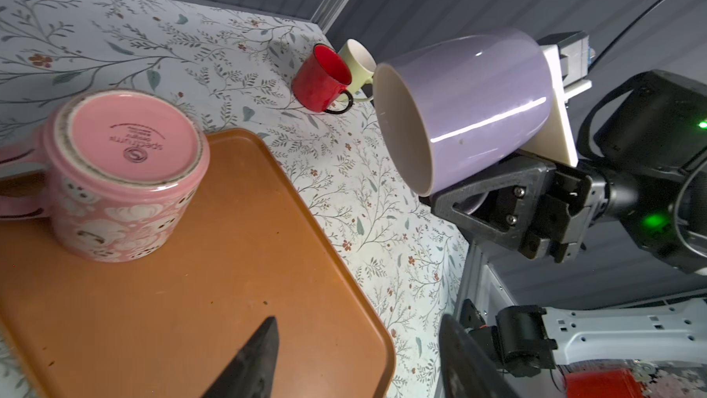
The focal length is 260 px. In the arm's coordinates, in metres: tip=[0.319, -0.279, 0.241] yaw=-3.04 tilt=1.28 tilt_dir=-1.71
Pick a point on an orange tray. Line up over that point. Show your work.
Orange tray: at (177, 311)
Spot straight below the gripper: (191, 392)
Gap right in the picture ≈ -0.034 m
Gap up in the picture ≈ 0.054 m
Picture right, in the arm's axes = (cos(yaw), sin(yaw)) = (cos(-3.04), sin(-3.04)) = (-0.995, -0.101)
Picture up, in the arm's axes = (-sin(yaw), cos(yaw)) = (0.101, -0.995)
Move = gap right × picture right + gap up × picture up = -0.034 × (-0.995, -0.101) + 0.054 × (0.101, -0.995) = (0.039, -0.050) m
Target = tip + move = (0.319, -0.279) + (0.039, -0.050) = (0.358, -0.329) m
Distance to move = √(0.039² + (-0.050)²) = 0.063 m
Lined up before the move (within 0.02 m)? 0.063 ≥ 0.02, so no
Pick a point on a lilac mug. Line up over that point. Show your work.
Lilac mug: at (469, 107)
Spot straight below the gripper: (191, 392)
Gap right in the picture ≈ 0.033 m
Gap up in the picture ≈ 0.094 m
Picture right, in the arm's axes = (cos(yaw), sin(yaw)) = (cos(-3.04), sin(-3.04)) = (-0.995, -0.101)
Picture up, in the arm's axes = (-sin(yaw), cos(yaw)) = (0.101, -0.995)
Move = gap right × picture right + gap up × picture up = 0.033 × (-0.995, -0.101) + 0.094 × (0.101, -0.995) = (-0.023, -0.097) m
Target = tip + move = (0.319, -0.279) + (-0.023, -0.097) = (0.296, -0.376) m
Distance to move = √((-0.023)² + (-0.097)²) = 0.100 m
Lined up before the move (within 0.02 m)? 0.100 ≥ 0.02, so no
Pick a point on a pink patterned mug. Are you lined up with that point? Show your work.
Pink patterned mug: at (132, 176)
Spot straight below the gripper: (191, 392)
Gap right in the picture ≈ -0.098 m
Gap up in the picture ≈ 0.087 m
Picture right, in the arm's axes = (cos(yaw), sin(yaw)) = (cos(-3.04), sin(-3.04)) = (-0.995, -0.101)
Picture up, in the arm's axes = (-sin(yaw), cos(yaw)) = (0.101, -0.995)
Move = gap right × picture right + gap up × picture up = -0.098 × (-0.995, -0.101) + 0.087 × (0.101, -0.995) = (0.106, -0.077) m
Target = tip + move = (0.319, -0.279) + (0.106, -0.077) = (0.425, -0.356) m
Distance to move = √(0.106² + (-0.077)²) = 0.131 m
Lined up (within 0.02 m)? 0.131 ≥ 0.02, so no
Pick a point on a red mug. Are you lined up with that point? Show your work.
Red mug: at (321, 82)
Spot straight below the gripper: (191, 392)
Gap right in the picture ≈ 0.042 m
Gap up in the picture ≈ 0.410 m
Picture right, in the arm's axes = (cos(yaw), sin(yaw)) = (cos(-3.04), sin(-3.04)) = (-0.995, -0.101)
Picture up, in the arm's axes = (-sin(yaw), cos(yaw)) = (0.101, -0.995)
Move = gap right × picture right + gap up × picture up = 0.042 × (-0.995, -0.101) + 0.410 × (0.101, -0.995) = (0.000, -0.412) m
Target = tip + move = (0.319, -0.279) + (0.000, -0.412) = (0.319, -0.691) m
Distance to move = √(0.000² + (-0.412)²) = 0.412 m
Lined up (within 0.02 m)? 0.412 ≥ 0.02, so no
